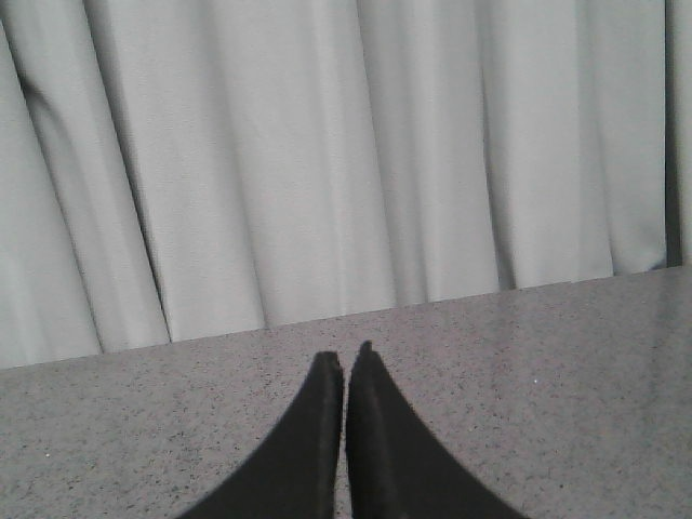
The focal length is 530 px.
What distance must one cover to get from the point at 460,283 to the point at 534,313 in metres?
0.091

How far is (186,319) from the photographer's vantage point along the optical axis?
1.941 ft

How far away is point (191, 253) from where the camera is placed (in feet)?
1.880

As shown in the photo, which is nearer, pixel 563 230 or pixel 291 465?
pixel 291 465

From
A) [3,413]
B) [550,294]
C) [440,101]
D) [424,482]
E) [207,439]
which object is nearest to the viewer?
[424,482]

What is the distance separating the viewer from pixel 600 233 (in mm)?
653

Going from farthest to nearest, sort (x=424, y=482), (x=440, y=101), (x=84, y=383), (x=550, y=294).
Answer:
(x=550, y=294)
(x=440, y=101)
(x=84, y=383)
(x=424, y=482)

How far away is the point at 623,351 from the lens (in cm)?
49.9

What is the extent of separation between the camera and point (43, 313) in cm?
56.0

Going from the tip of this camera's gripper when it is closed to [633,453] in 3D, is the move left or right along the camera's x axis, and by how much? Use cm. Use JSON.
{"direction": "right", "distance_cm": 19.7}

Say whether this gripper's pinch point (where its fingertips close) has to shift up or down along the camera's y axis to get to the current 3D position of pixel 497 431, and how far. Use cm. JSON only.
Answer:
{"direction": "down", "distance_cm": 11.3}

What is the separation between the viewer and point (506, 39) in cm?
58.8

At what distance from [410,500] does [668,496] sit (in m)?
0.350

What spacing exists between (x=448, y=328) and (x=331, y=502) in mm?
524

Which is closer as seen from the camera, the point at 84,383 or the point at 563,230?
the point at 84,383

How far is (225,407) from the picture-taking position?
18.27 inches

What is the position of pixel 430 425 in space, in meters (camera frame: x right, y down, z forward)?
(0.065, 0.146, 0.417)

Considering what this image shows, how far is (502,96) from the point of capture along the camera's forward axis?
60.9 centimetres

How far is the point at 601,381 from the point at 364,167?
0.305 metres

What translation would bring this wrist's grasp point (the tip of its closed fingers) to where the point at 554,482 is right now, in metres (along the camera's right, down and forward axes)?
(0.135, 0.126, 0.234)

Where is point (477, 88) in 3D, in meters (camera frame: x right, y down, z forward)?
(0.146, -0.168, 0.600)

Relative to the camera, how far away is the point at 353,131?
0.564 m

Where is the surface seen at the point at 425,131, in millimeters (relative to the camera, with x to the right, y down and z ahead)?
(86, -117, 585)

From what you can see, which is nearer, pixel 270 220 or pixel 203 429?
pixel 203 429

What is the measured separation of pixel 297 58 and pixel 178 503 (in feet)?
1.395

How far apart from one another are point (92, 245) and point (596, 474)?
50.2cm

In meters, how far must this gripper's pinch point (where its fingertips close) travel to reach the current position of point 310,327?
0.494
